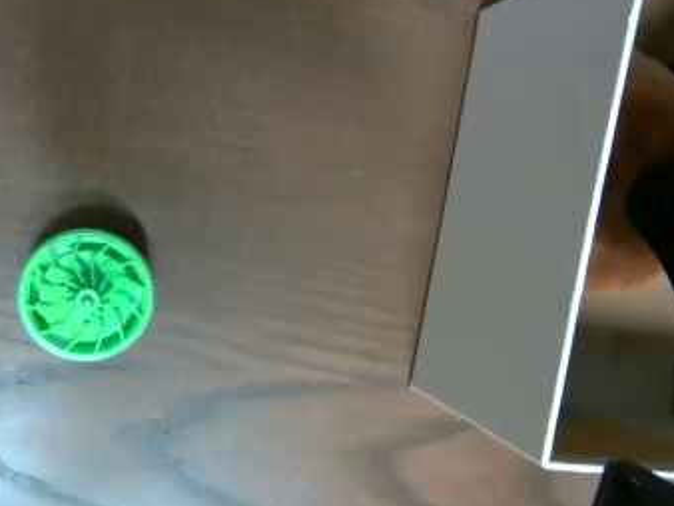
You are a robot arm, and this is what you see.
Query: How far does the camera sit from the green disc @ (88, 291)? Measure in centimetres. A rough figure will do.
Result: 25 cm
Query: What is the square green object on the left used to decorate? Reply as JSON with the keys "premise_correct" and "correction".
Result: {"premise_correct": false, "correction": "The green object on the left is round, not square, and nothing in the photo shows it decorating anything."}
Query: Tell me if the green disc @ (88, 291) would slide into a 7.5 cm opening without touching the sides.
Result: yep
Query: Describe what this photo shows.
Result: A round, bright green plastic piece with curved, fan-like vanes lies on the left of a wooden surface. On the right is a grey-sided, box-like object with a white edge and an open side, and something brownish and something black are partly visible in or beyond it. Part of a black object also shows at the bottom right edge.
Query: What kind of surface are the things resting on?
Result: They are on a brown surface with a wood grain.
